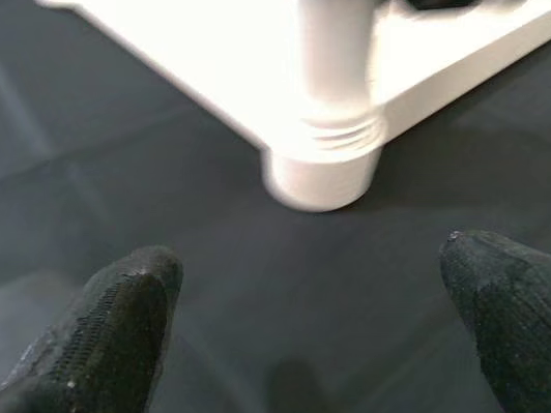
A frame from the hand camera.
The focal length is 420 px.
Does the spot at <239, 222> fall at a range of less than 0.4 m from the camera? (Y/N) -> Y
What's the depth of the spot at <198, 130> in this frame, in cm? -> 25.9 cm
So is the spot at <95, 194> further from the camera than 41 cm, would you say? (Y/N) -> N
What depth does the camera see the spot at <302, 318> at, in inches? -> 6.7 in
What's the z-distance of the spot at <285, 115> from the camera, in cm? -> 18.7 cm
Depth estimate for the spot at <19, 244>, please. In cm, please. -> 20.1 cm
